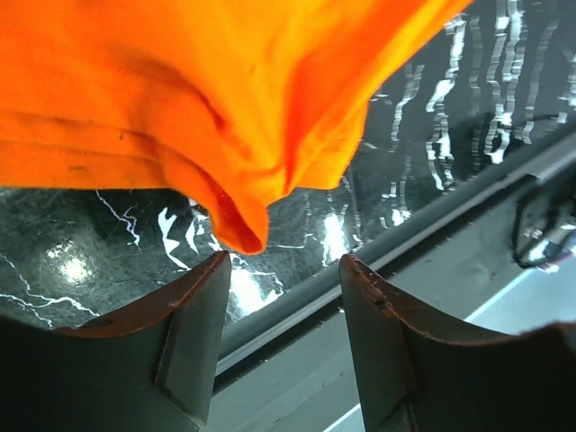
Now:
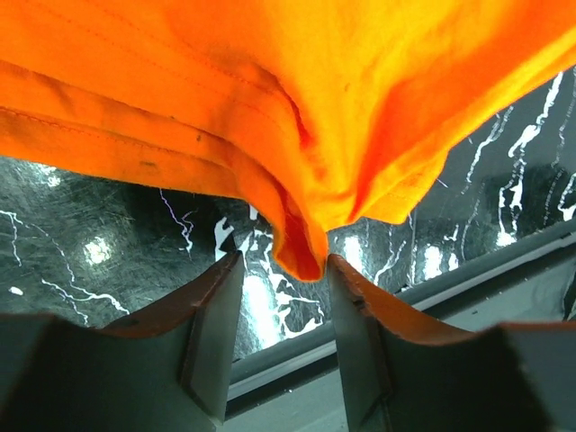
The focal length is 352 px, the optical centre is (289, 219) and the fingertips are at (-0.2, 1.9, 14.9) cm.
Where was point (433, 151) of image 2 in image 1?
[341, 117]
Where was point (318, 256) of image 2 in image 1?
[255, 229]
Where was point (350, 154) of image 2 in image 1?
[271, 131]
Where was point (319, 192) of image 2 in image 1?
[248, 170]
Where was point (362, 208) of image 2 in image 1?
[293, 179]
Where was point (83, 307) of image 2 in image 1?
[44, 312]
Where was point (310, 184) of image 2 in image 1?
[238, 164]
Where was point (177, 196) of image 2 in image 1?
[114, 194]
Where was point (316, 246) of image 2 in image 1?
[252, 219]
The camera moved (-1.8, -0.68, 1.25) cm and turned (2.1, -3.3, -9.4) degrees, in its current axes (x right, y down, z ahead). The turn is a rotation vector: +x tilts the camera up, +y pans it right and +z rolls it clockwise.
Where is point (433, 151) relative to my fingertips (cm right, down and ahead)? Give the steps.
In image 1: (341, 117)
Lens distortion: small
With the camera's turn undone = (341, 117) rotated by (-2.1, 3.3, 9.4) degrees = (376, 141)
Shift in x = 376 - 433 = -57 px
Pixels from centre = 376 - 289 = 87 px
Depth = (focal length × move right - pixels from centre × move ahead) / shift = (352 × (-1.8) - 87 × 1.25) / (-57) = (-633.6 - 108.75) / (-57) = -742.35 / (-57) = 13.0 cm
Right of the camera = (x - centre x) × depth / focal length = (433 - 289) × 13.0 / 352 = 5.3 cm
Down from the camera = (y - centre y) × depth / focal length = (151 - 219) × 13.0 / 352 = -2.5 cm
Offset = (right, down, depth) - fingertips = (5.3, -2.5, 13.0) - (-0.2, 1.9, 14.9) = (5.5, -4.4, -1.9) cm
Between the fingers? no
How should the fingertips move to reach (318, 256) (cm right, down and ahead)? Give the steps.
In image 1: (255, 229)
Lens distortion: small
With the camera's turn undone = (255, 229) rotated by (-2.1, 3.3, 9.4) degrees = (273, 238)
Shift in x = 273 - 318 = -45 px
Pixels from centre = 273 - 289 = -16 px
Depth = (focal length × move right - pixels from centre × move ahead) / shift = (352 × (-1.8) - (-16) × 1.25) / (-45) = (-633.6 - (-20)) / (-45) = -613.6 / (-45) = 13.6 cm
Right of the camera = (x - centre x) × depth / focal length = (318 - 289) × 13.6 / 352 = 1.1 cm
Down from the camera = (y - centre y) × depth / focal length = (256 - 219) × 13.6 / 352 = 1.4 cm
Offset = (right, down, depth) - fingertips = (1.1, 1.4, 13.6) - (-0.2, 1.9, 14.9) = (1.3, -0.5, -1.3) cm
Between the fingers? maybe
